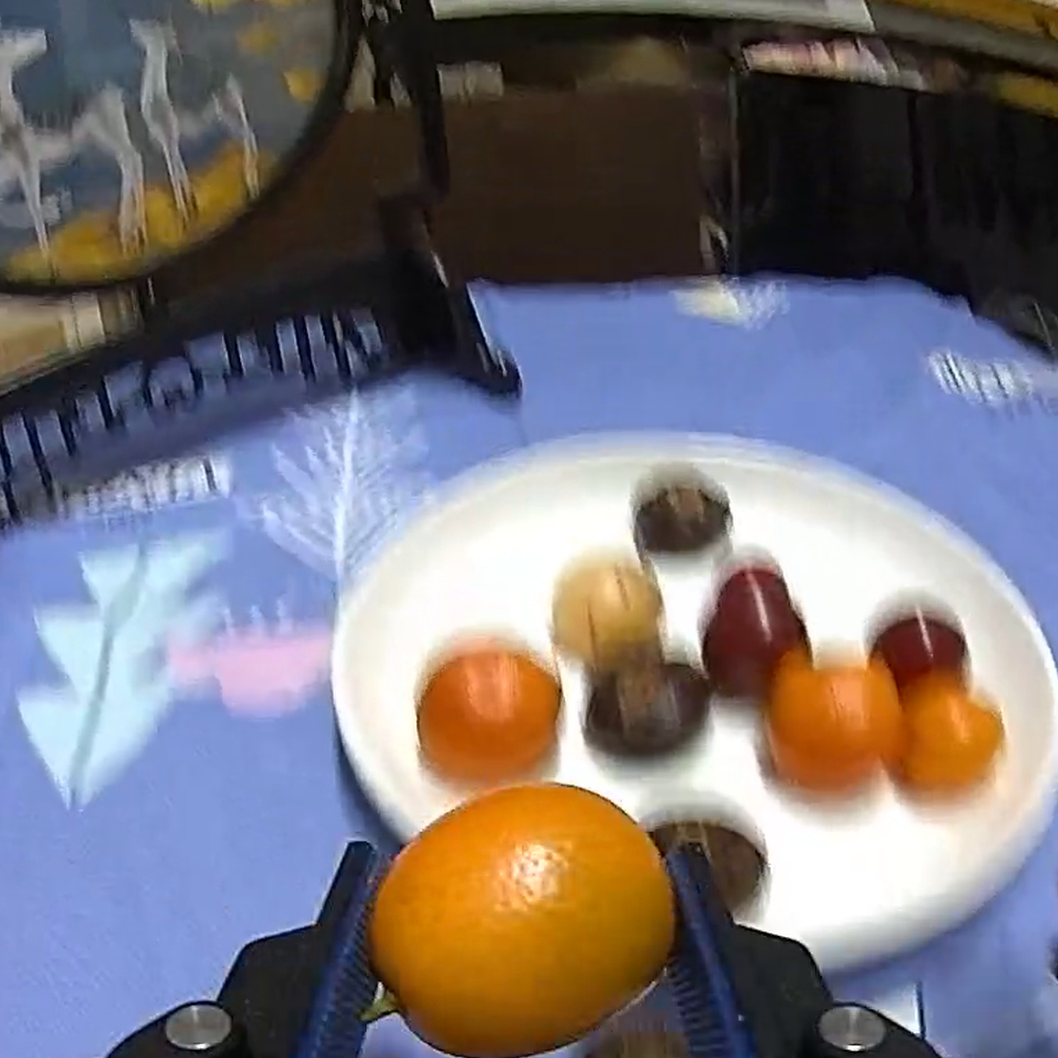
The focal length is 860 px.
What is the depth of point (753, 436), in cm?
45.8
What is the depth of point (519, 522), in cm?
36.3
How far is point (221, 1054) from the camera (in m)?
0.072
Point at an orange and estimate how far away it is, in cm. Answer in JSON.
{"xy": [521, 921], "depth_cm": 9.5}
